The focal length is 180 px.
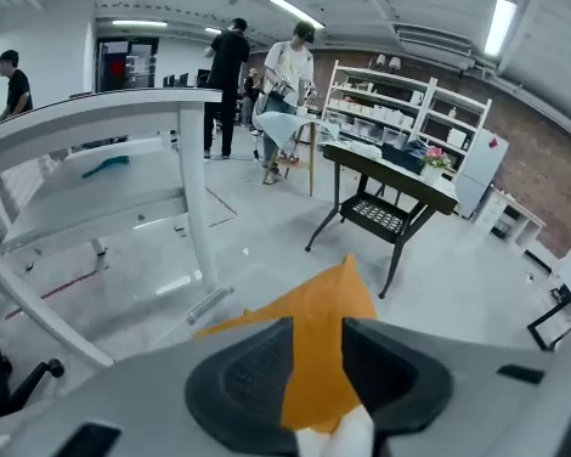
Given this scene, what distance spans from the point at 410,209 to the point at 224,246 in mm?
2255

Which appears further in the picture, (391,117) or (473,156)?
(391,117)

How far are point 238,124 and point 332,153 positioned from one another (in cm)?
526.2

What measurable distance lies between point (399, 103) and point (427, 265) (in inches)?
124.34

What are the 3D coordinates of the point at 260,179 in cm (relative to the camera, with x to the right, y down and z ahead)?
(-28.4, -54.6, 202.8)

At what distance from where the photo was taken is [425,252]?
1347 millimetres

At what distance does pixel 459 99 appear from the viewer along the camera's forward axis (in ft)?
6.04

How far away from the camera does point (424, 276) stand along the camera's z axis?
1.09m

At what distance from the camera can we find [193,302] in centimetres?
79.8

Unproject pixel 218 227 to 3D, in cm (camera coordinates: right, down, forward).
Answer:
(-46.3, -0.4, 125.4)

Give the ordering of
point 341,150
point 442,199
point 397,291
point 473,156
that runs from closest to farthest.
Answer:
point 442,199 → point 341,150 → point 397,291 → point 473,156

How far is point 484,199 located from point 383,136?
229.0cm

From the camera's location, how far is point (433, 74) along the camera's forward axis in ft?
7.13

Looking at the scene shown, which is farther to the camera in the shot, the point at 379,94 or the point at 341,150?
the point at 379,94

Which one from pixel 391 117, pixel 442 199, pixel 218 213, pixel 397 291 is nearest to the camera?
pixel 442 199

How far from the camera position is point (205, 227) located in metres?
0.47

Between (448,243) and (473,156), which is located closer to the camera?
(448,243)

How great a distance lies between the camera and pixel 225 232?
122.7 cm

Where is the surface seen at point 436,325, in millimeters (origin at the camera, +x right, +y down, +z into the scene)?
(852, 573, 771)

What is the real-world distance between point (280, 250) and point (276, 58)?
1.79 meters

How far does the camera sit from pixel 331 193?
199.5 centimetres

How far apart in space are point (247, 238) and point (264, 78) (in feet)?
5.56

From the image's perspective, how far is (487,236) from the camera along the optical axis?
1928 millimetres
